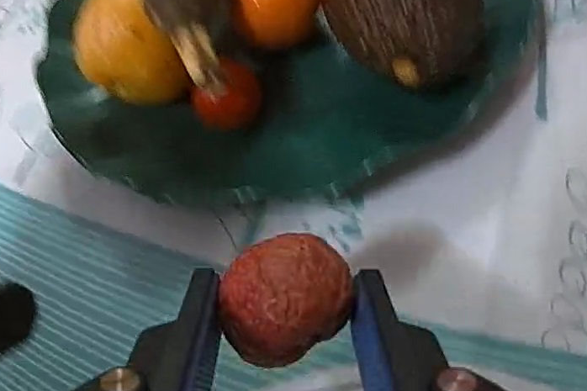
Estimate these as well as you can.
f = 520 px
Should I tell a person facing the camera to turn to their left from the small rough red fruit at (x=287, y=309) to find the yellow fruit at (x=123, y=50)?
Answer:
no
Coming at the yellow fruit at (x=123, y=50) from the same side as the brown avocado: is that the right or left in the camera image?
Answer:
right
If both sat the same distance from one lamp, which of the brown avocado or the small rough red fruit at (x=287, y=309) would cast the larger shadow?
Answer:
the brown avocado
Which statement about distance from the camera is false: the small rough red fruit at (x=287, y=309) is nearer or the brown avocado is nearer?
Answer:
the brown avocado is nearer
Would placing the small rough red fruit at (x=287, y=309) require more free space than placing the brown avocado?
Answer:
no
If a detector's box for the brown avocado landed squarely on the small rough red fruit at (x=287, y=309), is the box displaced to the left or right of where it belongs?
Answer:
left
